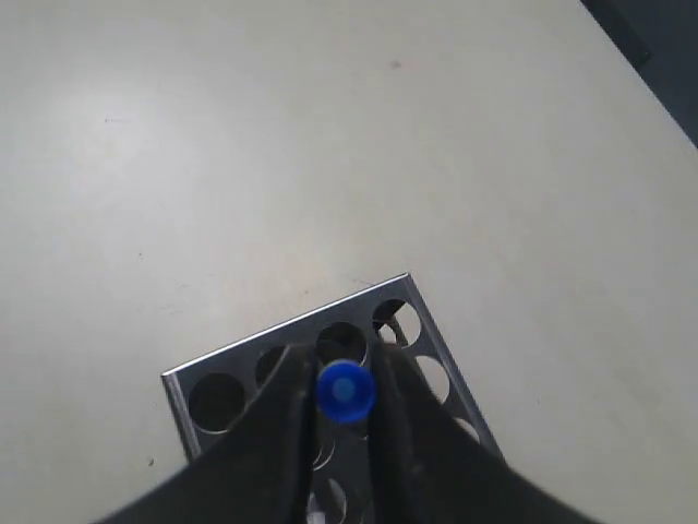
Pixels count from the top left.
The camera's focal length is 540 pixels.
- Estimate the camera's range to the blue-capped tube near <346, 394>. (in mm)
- It's roughly 112 millimetres from the lens.
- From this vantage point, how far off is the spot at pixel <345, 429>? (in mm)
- Roughly 210 millimetres.
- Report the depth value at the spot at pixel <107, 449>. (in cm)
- Roughly 26.7 centimetres from the viewpoint.
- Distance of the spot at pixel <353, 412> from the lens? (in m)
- Maybe 0.112 metres.
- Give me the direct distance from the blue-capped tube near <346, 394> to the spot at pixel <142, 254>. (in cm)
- It's about 23.4 centimetres.
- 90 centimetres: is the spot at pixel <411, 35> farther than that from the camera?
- No
